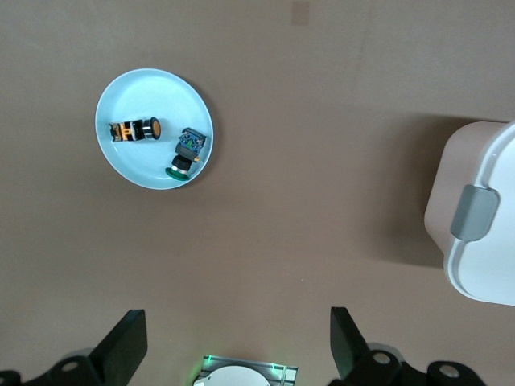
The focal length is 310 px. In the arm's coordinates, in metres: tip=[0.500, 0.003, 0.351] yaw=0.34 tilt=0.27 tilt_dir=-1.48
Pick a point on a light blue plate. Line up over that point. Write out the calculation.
Light blue plate: at (145, 95)
Spot straight below the gripper: (268, 157)
Error right in the image ≈ -0.189 m
Error up in the image ≈ 0.100 m
Image right, in the arm's axes = (cos(yaw), sin(yaw)) = (cos(0.34), sin(0.34)) = (0.943, 0.333)
Image up, in the arm's axes = (-sin(yaw), cos(yaw)) = (-0.333, 0.943)
Move = error right × image right + error up × image up = -0.189 × (0.943, 0.333) + 0.100 × (-0.333, 0.943) = (-0.212, 0.031) m
Goal = tip + move = (0.500, 0.003) + (-0.212, 0.031) = (0.288, 0.034) m
Distance to move = √((-0.212)² + 0.031²) = 0.214 m
Already lined up (within 0.02 m)? 0.214 ≥ 0.02, so no
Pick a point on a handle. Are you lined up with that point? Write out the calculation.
Handle: at (483, 234)
Spot straight below the gripper: (268, 157)
Error right in the image ≈ 0.258 m
Error up in the image ≈ -0.057 m
Image right, in the arm's axes = (cos(yaw), sin(yaw)) = (cos(0.34), sin(0.34)) = (0.943, 0.333)
Image up, in the arm's axes = (-sin(yaw), cos(yaw)) = (-0.333, 0.943)
Move = error right × image right + error up × image up = 0.258 × (0.943, 0.333) + (-0.057) × (-0.333, 0.943) = (0.262, 0.032) m
Goal = tip + move = (0.500, 0.003) + (0.262, 0.032) = (0.762, 0.035) m
Distance to move = √(0.262² + 0.032²) = 0.264 m
Lined up (within 0.02 m)? 0.264 ≥ 0.02, so no
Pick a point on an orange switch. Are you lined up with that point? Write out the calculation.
Orange switch: at (134, 129)
Spot straight below the gripper: (268, 157)
Error right in the image ≈ -0.196 m
Error up in the image ≈ 0.052 m
Image right, in the arm's axes = (cos(yaw), sin(yaw)) = (cos(0.34), sin(0.34)) = (0.943, 0.333)
Image up, in the arm's axes = (-sin(yaw), cos(yaw)) = (-0.333, 0.943)
Move = error right × image right + error up × image up = -0.196 × (0.943, 0.333) + 0.052 × (-0.333, 0.943) = (-0.202, -0.016) m
Goal = tip + move = (0.500, 0.003) + (-0.202, -0.016) = (0.298, -0.013) m
Distance to move = √((-0.202)² + (-0.016)²) = 0.203 m
Lined up (within 0.02 m)? 0.203 ≥ 0.02, so no
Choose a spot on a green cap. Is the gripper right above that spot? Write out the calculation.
Green cap: at (186, 153)
Spot straight below the gripper: (268, 157)
Error right in the image ≈ -0.124 m
Error up in the image ≈ 0.014 m
Image right, in the arm's axes = (cos(yaw), sin(yaw)) = (cos(0.34), sin(0.34)) = (0.943, 0.333)
Image up, in the arm's axes = (-sin(yaw), cos(yaw)) = (-0.333, 0.943)
Move = error right × image right + error up × image up = -0.124 × (0.943, 0.333) + 0.014 × (-0.333, 0.943) = (-0.122, -0.028) m
Goal = tip + move = (0.500, 0.003) + (-0.122, -0.028) = (0.378, -0.025) m
Distance to move = √((-0.122)² + (-0.028)²) = 0.125 m
Lined up (within 0.02 m)? 0.125 ≥ 0.02, so no
